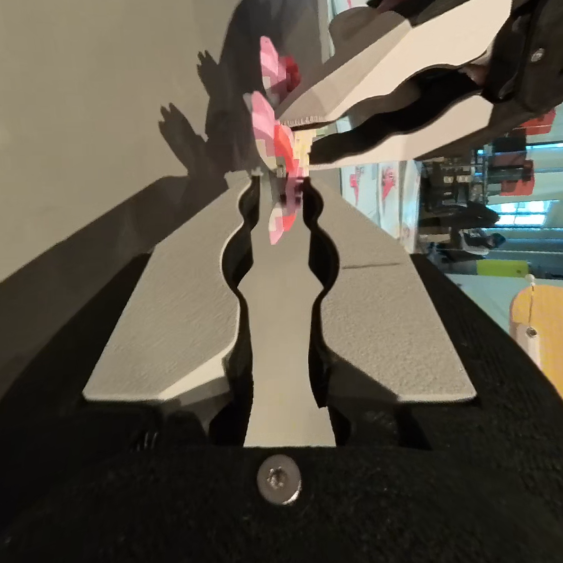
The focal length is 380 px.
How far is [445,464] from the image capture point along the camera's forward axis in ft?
0.187

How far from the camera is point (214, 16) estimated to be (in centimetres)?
16.3

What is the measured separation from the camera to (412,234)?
665 millimetres

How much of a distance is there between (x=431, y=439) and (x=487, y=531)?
1.3cm

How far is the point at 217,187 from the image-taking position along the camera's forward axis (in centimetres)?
18.0

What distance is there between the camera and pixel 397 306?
83mm

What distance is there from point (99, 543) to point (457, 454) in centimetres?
4.9

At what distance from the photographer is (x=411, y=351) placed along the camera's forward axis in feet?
0.246

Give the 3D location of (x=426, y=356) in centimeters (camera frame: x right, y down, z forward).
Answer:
(2.7, 1.3, 7.4)

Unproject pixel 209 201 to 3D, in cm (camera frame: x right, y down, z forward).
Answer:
(-3.4, -4.0, 17.6)

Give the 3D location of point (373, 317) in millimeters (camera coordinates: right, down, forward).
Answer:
(19, 6, 81)

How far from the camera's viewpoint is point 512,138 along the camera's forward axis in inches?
151.75

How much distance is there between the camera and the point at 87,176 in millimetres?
121

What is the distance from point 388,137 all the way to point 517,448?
132mm

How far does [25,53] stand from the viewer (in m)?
0.098
